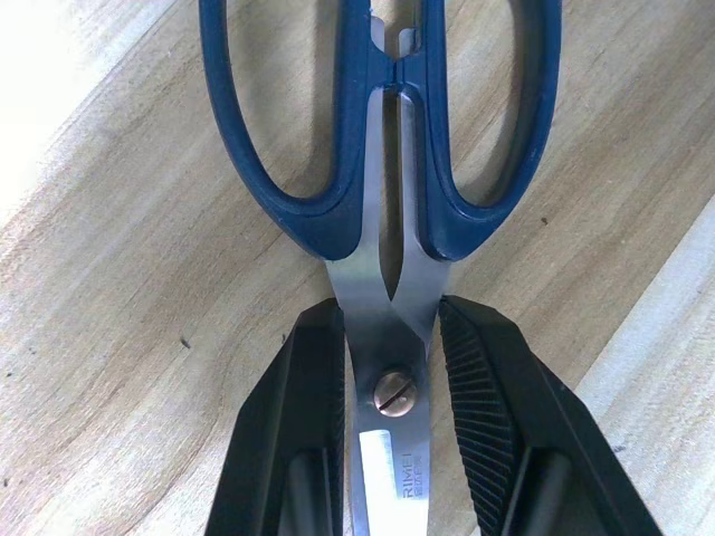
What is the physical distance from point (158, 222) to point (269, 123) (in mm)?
35

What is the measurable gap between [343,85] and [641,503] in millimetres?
86

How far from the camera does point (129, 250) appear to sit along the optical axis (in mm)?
102

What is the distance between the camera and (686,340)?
113mm

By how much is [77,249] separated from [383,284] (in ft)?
0.233

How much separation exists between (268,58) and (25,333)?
85 mm

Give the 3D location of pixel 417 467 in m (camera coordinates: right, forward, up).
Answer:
(0.013, 0.097, -0.043)

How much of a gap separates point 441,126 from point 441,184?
1.3cm

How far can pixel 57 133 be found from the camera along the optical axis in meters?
0.101

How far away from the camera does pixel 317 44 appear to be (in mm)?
104

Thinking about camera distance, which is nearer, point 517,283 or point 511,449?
point 511,449

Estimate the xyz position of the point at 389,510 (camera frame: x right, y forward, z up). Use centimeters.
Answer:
(0.7, 9.8, -5.3)

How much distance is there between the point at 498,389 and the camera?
6.6 centimetres

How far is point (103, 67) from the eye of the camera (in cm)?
10.2

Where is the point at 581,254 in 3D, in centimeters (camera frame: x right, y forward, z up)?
(5.6, 11.1, 0.5)

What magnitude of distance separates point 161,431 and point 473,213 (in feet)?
0.285

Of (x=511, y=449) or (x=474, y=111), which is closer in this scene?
(x=511, y=449)

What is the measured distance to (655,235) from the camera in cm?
11.2

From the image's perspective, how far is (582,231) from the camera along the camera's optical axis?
111 mm

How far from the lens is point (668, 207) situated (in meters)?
0.113
